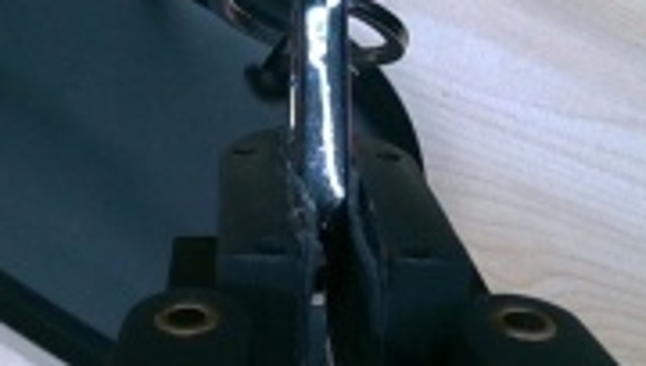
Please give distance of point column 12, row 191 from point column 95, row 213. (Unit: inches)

The distance is about 1.4 inches.

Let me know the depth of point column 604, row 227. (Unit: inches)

Around 12.2 inches.

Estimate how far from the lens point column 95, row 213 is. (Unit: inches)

Somewhere near 11.8 inches.

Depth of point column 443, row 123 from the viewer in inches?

Close to 12.3 inches.

